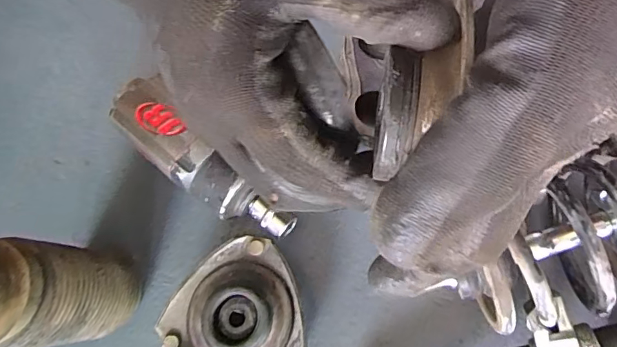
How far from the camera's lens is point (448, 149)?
11.1 cm

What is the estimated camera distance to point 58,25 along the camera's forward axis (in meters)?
0.60

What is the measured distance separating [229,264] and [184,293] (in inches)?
1.77

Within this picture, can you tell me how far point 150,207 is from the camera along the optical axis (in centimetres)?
51.9

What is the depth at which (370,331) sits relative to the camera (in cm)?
45.6

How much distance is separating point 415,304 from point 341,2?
0.36 metres

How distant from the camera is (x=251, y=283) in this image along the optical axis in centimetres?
44.6

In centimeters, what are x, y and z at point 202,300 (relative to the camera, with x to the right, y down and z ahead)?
(-8.8, 10.7, 44.9)

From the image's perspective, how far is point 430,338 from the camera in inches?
17.68

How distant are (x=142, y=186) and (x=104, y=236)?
2.27 inches

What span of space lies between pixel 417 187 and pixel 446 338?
376 mm

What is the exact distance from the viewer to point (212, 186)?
44.6cm

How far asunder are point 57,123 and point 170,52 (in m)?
0.43

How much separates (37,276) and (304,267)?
215mm

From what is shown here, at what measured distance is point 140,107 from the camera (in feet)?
1.54

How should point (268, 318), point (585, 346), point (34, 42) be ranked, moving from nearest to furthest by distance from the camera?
point (585, 346) < point (268, 318) < point (34, 42)

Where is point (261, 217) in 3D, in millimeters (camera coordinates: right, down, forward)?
(-40, 39, 457)

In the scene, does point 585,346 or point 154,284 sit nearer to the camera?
point 585,346

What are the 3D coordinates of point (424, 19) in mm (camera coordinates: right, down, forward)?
(39, -52, 155)

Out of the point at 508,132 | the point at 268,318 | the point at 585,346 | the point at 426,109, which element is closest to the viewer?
the point at 508,132

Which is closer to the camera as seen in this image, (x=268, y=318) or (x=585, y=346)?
(x=585, y=346)

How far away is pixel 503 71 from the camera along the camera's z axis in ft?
0.36

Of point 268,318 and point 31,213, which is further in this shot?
point 31,213
